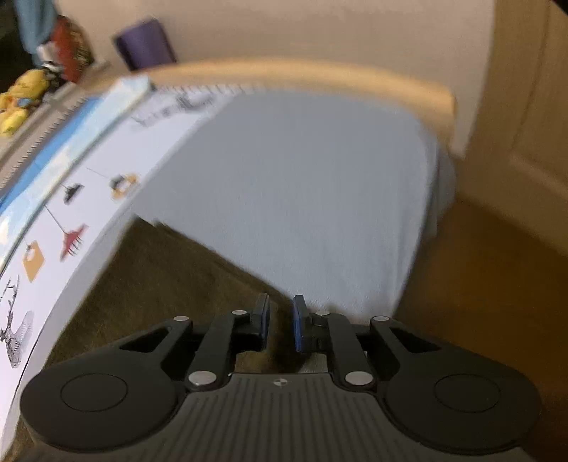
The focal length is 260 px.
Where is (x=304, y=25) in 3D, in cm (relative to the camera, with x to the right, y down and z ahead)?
(7.2, -66.3, 63.2)

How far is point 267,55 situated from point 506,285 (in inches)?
43.01

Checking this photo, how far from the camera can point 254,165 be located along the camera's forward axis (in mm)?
332

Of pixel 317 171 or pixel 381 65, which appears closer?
pixel 317 171

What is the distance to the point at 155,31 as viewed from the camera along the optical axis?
814mm

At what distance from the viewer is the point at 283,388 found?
5.5cm

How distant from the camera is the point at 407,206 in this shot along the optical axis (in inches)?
10.15

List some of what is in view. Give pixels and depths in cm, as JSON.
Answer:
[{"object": "bed", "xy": [302, 199], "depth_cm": 28.6}, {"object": "wooden board", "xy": [320, 76], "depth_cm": 39.1}]

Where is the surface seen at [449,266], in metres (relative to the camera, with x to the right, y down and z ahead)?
(0.471, 0.077, 0.636)

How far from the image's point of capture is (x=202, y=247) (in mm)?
273

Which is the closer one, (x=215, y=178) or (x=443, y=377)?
(x=443, y=377)

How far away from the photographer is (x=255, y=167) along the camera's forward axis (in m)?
0.329

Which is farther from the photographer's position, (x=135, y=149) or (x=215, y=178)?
(x=135, y=149)

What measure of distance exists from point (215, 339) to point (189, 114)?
1.613 ft

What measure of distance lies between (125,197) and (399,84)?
47.4 centimetres

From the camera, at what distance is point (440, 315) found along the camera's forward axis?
0.572 meters

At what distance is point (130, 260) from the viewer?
0.793 ft
